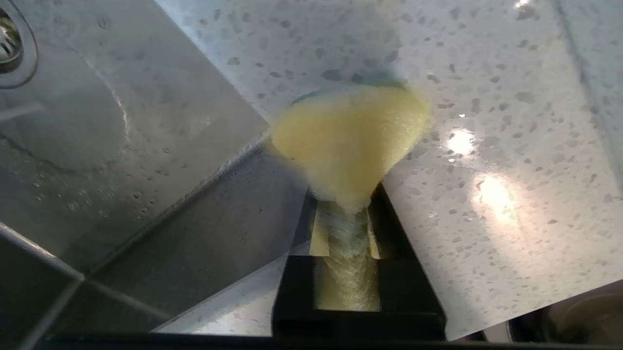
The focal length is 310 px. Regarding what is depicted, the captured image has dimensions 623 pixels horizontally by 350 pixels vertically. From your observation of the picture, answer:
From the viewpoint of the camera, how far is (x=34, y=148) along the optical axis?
1.163 ft

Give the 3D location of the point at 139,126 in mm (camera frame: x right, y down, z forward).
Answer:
(-186, -53, 334)

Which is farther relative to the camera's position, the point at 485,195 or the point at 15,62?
the point at 15,62

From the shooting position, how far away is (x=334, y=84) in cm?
11.6

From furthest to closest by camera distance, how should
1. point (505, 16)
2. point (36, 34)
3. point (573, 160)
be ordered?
1. point (36, 34)
2. point (573, 160)
3. point (505, 16)

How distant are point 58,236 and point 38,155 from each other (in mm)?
129

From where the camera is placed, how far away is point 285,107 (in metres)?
0.124

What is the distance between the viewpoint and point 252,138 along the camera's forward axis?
13.22 inches

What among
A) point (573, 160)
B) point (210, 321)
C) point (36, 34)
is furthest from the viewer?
point (36, 34)

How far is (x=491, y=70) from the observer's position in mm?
109

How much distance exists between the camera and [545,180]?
130 millimetres

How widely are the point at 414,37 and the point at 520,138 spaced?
5.9cm

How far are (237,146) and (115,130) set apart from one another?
0.133 meters

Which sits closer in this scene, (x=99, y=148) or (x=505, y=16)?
(x=505, y=16)

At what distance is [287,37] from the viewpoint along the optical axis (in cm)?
11.2

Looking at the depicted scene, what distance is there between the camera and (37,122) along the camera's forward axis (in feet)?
1.110

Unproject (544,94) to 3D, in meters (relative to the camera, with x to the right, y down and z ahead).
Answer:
(0.084, -0.030, 0.112)

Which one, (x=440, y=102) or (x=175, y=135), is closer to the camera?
(x=440, y=102)

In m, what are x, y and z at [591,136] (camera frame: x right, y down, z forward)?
(0.107, -0.015, 0.119)

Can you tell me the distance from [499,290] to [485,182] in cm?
7.1

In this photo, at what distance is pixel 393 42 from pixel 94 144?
362 millimetres

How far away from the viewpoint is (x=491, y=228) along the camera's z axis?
0.474ft
